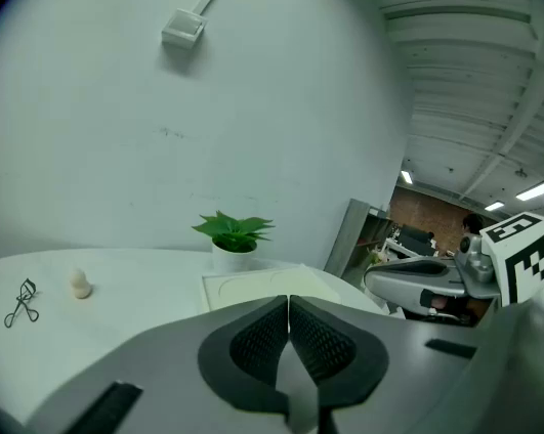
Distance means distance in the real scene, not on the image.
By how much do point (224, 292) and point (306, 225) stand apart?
1.913ft

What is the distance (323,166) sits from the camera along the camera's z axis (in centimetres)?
68.5

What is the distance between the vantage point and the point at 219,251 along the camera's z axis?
33.4 cm

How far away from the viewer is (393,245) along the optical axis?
2.736m

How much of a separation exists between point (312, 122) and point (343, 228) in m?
0.696

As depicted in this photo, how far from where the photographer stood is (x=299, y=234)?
0.758 metres

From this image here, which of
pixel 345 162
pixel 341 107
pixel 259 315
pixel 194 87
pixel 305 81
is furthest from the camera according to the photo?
pixel 345 162

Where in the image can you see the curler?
(21, 304)

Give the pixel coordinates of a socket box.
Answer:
[181,29]

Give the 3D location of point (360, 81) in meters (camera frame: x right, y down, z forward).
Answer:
(0.474, -0.768, 0.617)

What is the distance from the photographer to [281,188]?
59.8 centimetres

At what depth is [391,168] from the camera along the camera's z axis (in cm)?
124.5

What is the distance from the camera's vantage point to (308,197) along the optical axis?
2.300ft

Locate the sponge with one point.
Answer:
(81, 283)

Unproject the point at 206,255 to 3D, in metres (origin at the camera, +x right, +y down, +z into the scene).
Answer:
(-0.206, 0.120, 0.463)

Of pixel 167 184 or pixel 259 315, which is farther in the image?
pixel 167 184

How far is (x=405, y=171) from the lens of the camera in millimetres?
3417

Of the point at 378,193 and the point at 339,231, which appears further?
the point at 378,193

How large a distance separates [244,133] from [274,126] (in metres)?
0.113

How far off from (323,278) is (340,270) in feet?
1.955
